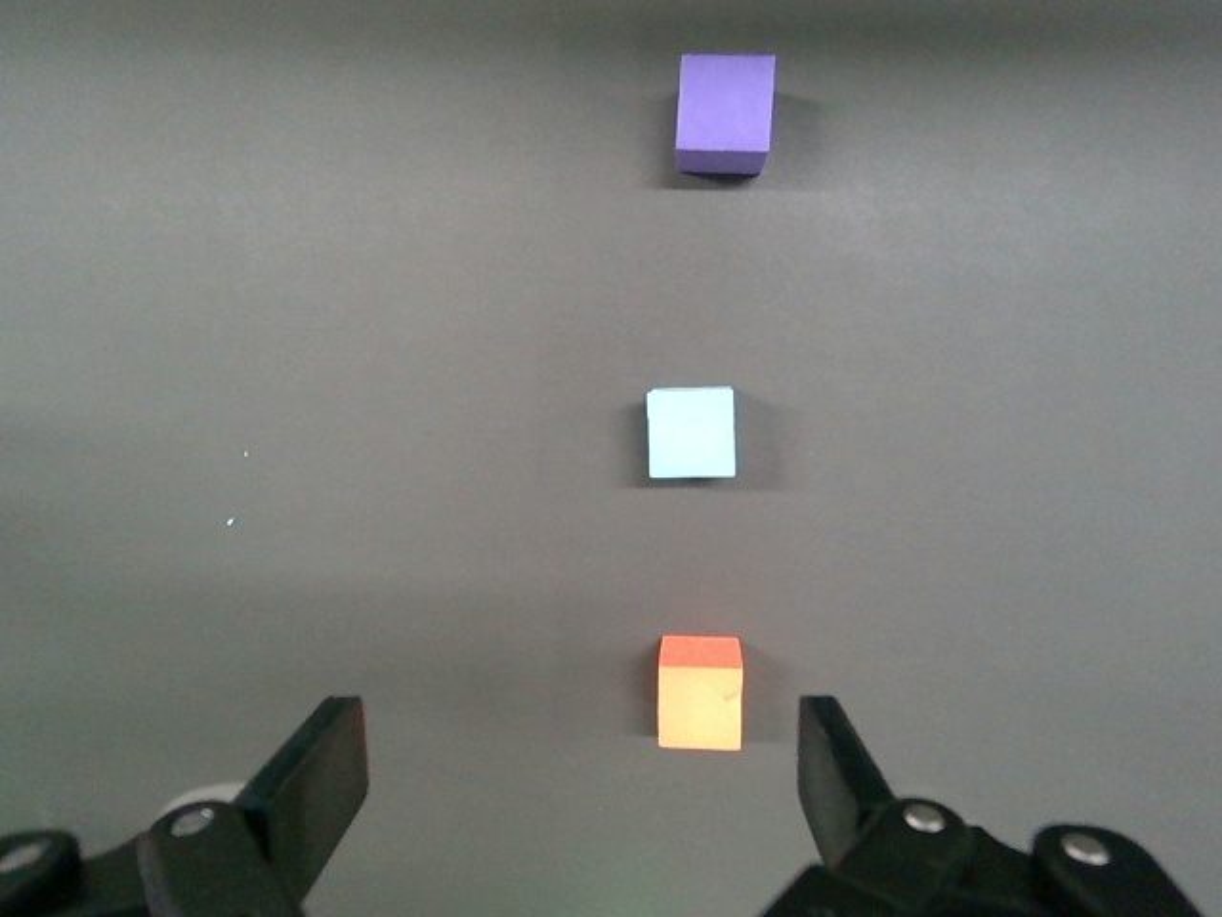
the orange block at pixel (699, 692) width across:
2.5 inches
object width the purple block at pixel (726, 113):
2.4 inches
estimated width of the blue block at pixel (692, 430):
2.4 inches
